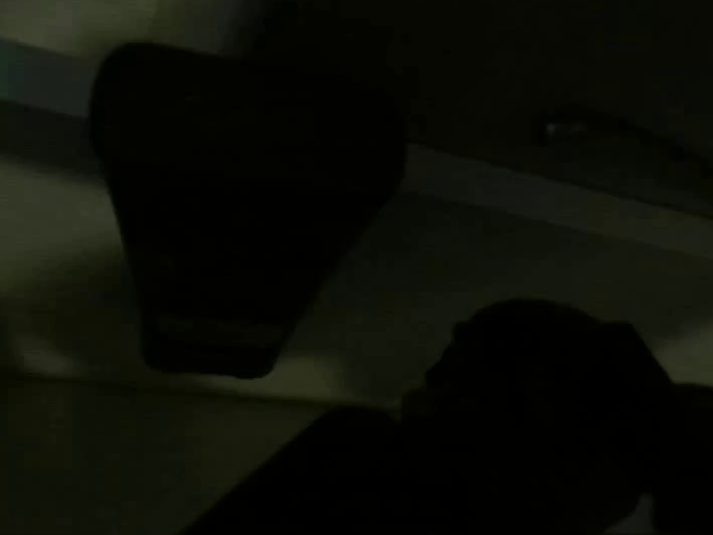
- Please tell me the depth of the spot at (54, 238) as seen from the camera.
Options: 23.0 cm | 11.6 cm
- 23.0 cm
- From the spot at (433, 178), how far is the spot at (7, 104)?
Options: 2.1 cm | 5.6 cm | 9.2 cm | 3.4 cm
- 9.2 cm
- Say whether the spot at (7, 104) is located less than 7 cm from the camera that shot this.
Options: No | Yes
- No
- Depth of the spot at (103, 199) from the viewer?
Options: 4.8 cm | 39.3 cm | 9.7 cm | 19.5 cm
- 19.5 cm
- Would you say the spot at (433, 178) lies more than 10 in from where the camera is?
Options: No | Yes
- No
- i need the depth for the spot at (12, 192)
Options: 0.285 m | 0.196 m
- 0.196 m
